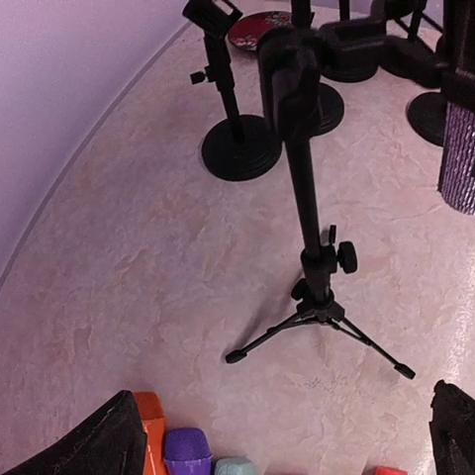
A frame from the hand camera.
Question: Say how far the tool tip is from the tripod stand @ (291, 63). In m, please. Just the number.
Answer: 0.104

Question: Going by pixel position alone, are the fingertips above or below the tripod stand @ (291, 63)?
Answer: below

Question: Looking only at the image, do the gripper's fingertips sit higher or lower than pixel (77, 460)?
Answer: higher

